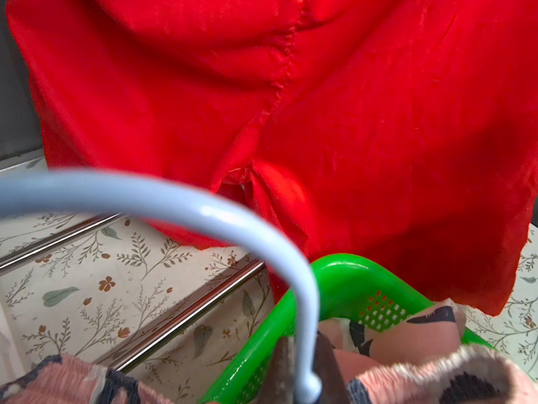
Question: If the gripper were to line up with the green basket located at (364, 293), would it shift left or right?
Answer: right

Question: Along the tool's pointing axis, how far past the tip is the green basket located at (364, 293)? In cm, please. Digits only.
Answer: 19.1

